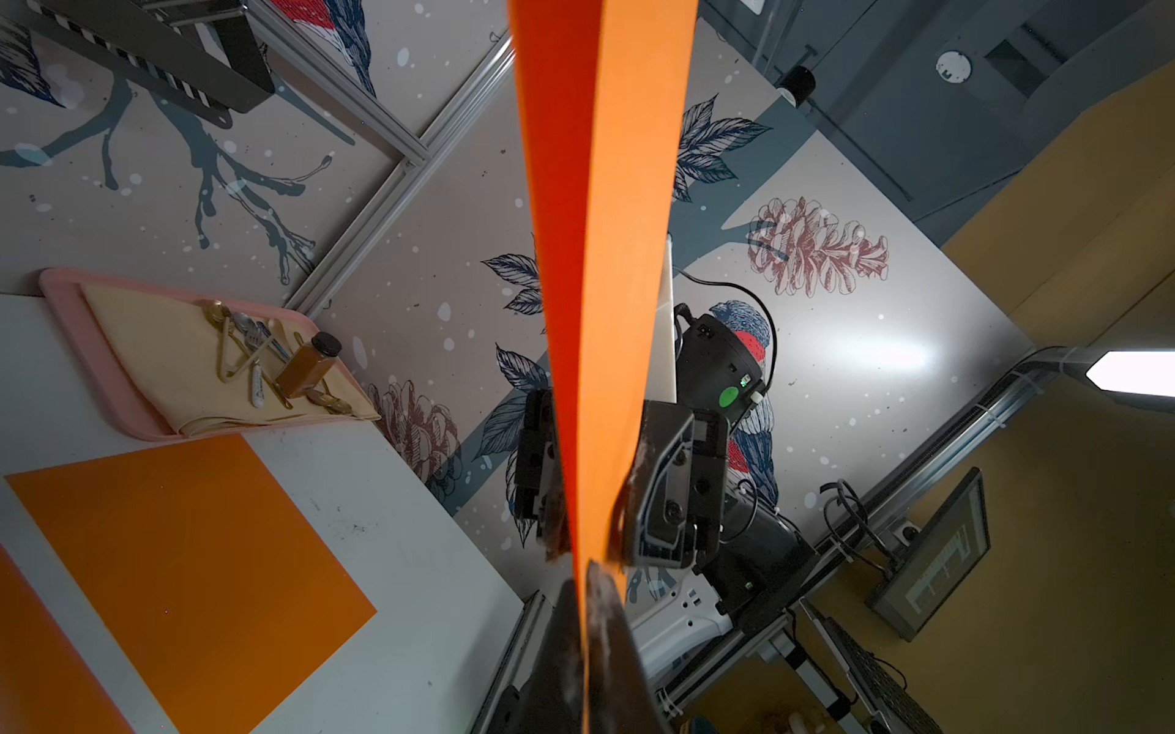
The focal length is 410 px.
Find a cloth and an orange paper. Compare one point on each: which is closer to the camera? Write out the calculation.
Cloth: at (161, 334), depth: about 56.8 cm
Orange paper: at (226, 600), depth: about 41.8 cm
Comparison: 41.8 < 56.8
Closer to the camera: orange paper
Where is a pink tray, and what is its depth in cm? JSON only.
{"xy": [132, 414], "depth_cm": 47.0}
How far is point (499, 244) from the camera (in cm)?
81.6
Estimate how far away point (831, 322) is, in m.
0.73
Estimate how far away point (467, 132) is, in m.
0.82
